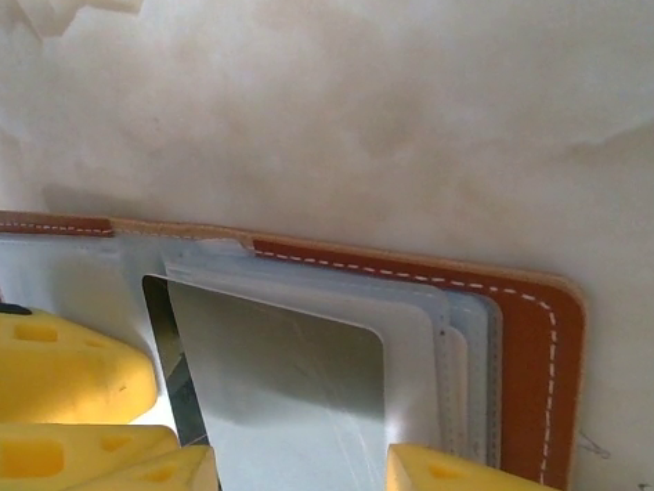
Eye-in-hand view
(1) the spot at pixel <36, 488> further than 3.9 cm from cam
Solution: Yep.
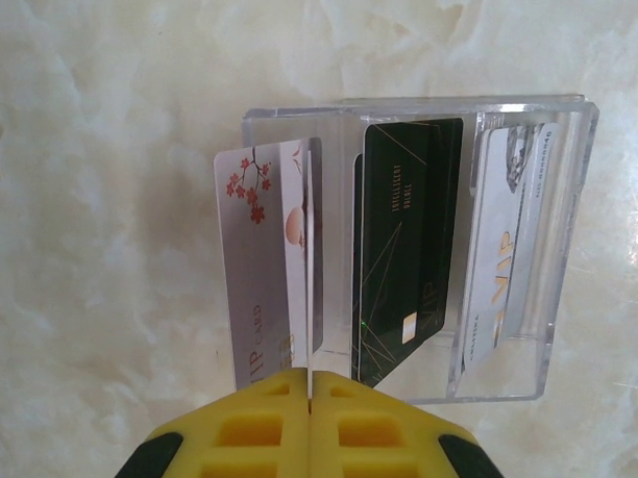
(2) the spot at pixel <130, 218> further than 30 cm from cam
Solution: Nope.
